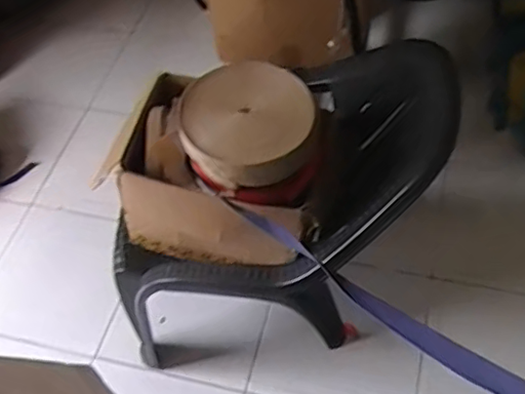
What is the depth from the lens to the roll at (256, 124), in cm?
106.8
